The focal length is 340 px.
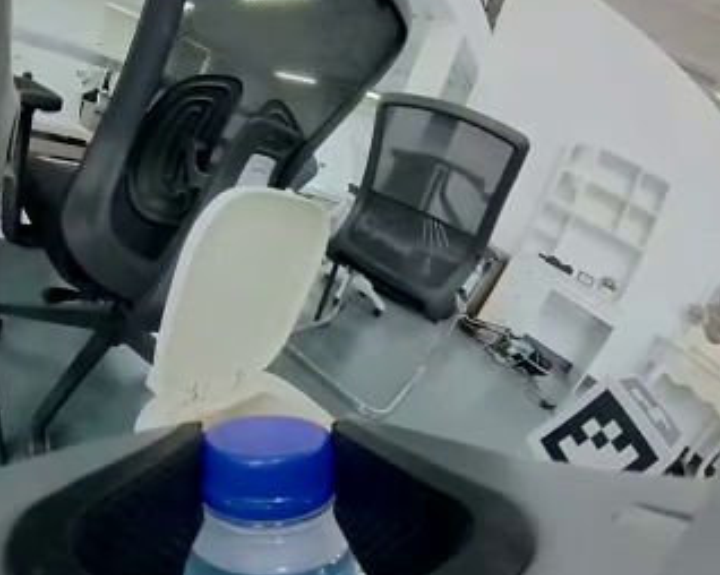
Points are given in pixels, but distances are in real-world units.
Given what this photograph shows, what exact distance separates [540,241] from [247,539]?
142.15 inches

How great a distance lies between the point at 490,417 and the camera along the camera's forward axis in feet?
5.350

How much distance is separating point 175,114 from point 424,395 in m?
1.450

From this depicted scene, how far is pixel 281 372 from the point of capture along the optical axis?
115.0 cm

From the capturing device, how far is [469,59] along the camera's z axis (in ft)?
10.799

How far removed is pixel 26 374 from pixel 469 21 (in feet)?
13.246

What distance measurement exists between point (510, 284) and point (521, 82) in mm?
2122

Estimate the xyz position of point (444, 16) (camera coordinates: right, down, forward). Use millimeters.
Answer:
(909, -2404, 2635)

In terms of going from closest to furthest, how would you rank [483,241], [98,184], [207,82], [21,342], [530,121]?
[98,184] < [207,82] < [21,342] < [483,241] < [530,121]

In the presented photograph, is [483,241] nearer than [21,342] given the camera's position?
No

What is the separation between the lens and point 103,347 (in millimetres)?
610

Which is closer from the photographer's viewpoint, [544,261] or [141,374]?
[141,374]

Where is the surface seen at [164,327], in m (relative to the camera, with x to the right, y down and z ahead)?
(-0.163, 0.037, 0.256)

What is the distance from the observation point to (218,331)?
12.72 inches

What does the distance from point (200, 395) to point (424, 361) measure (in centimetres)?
161.9

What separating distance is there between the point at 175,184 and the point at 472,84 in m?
4.552

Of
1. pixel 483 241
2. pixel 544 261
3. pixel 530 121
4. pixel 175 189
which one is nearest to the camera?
pixel 175 189

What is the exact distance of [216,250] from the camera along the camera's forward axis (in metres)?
0.261

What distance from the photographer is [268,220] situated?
0.981 feet

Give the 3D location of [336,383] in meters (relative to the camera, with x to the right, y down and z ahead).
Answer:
(-0.076, 0.342, 1.204)

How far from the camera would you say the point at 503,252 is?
306.3 centimetres

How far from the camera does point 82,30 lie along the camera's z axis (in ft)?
11.291
